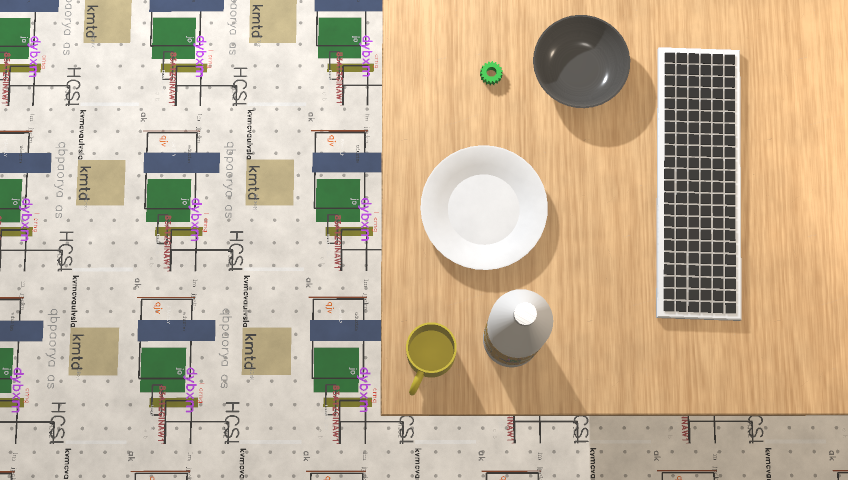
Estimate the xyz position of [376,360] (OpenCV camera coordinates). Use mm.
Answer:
(-98, 250, 2869)

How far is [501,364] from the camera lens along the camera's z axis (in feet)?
6.950

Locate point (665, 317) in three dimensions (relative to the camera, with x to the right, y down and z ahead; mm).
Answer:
(372, 119, 2134)

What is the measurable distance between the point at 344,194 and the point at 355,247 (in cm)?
11.6

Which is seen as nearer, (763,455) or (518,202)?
(518,202)

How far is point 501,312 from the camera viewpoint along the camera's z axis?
1.888m

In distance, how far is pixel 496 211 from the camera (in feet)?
7.127

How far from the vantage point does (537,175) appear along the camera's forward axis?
2.164 metres

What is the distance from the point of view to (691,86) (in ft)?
7.211

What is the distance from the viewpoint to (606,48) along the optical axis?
221.0cm

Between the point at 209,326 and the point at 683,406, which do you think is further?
the point at 209,326

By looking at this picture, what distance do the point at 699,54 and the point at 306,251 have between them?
1033 millimetres

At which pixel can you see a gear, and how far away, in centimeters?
(494, 68), 220.4 centimeters

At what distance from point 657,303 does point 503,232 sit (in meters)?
0.262

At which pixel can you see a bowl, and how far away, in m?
[581, 61], 2.216 m

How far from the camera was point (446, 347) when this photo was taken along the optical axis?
2.134 m

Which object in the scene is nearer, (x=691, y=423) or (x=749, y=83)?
(x=749, y=83)

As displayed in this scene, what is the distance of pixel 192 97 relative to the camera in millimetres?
2970

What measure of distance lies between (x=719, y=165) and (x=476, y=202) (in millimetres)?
385
